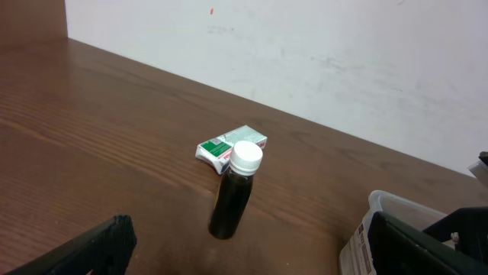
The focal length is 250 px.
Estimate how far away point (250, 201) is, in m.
0.338
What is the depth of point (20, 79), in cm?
42.5
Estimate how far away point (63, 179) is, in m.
0.284
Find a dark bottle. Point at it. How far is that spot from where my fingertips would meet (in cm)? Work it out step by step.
Where the fingertips would meet: at (243, 226), depth ≈ 9.5 cm
Dark bottle: at (246, 155), depth ≈ 23.0 cm
Ahead = object depth - fingertip depth = 23.0 - 9.5 = 13.5 cm
Right of the fingertips ≈ 0.2 cm
Down from the fingertips ≈ -1.8 cm
Total distance = sqrt(ahead^2 + right^2 + down^2) = sqrt(13.5^2 + 0.2^2 + (-1.8)^2) = 13.6 cm
